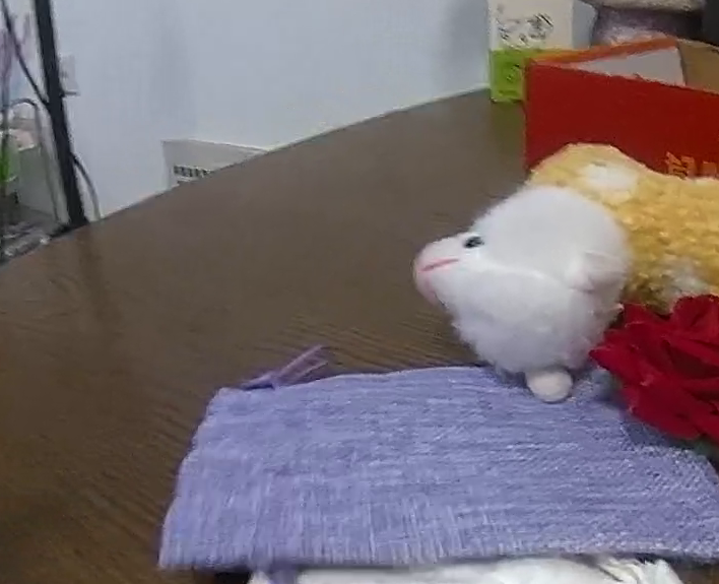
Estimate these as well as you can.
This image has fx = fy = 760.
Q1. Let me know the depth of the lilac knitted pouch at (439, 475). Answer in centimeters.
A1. 19.1 cm.

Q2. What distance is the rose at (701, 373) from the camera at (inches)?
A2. 7.2 in.

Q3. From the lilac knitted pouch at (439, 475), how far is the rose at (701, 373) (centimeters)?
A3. 7.5 cm.

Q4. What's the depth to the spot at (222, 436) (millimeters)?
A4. 214 mm.

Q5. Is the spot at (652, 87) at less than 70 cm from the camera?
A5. Yes.

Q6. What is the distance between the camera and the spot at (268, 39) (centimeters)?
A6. 107.5 cm.

